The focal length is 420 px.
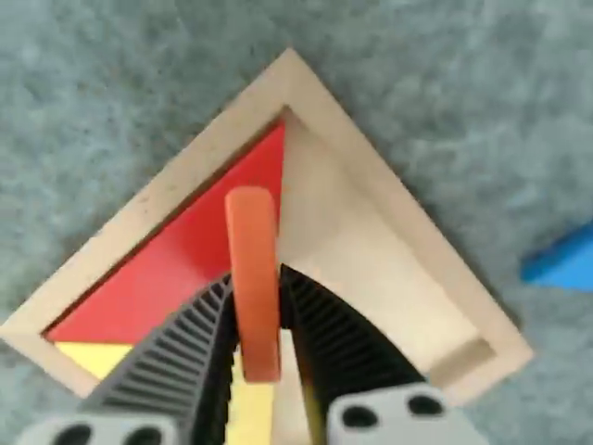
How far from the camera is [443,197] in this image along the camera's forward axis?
0.406ft

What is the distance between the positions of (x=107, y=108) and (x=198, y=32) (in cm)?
3.2

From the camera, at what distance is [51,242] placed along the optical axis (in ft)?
0.41

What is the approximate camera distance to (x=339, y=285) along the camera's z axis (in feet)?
0.43

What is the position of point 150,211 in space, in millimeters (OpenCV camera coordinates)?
(-39, -3, 113)

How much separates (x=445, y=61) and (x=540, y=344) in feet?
0.33

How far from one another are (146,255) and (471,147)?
9.6cm

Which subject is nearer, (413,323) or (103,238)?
(103,238)

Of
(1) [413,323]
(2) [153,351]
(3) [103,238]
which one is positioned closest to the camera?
(2) [153,351]

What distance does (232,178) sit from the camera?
0.359 ft

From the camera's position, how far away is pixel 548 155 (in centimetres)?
12.0

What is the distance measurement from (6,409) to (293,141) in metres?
0.14

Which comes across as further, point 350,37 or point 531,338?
point 531,338

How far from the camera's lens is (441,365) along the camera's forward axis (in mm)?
141

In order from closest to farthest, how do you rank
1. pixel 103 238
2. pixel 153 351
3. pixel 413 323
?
pixel 153 351 < pixel 103 238 < pixel 413 323

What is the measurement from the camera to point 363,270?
12.9 centimetres

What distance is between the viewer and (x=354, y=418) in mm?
75

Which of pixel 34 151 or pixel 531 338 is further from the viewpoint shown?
pixel 531 338

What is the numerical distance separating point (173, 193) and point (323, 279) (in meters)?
0.05

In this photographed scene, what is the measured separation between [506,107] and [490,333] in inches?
2.69

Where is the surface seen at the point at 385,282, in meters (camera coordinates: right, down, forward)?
(0.028, 0.019, 0.131)

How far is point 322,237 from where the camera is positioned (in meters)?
0.12

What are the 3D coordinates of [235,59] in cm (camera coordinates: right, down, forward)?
(-1.5, -4.2, 10.8)
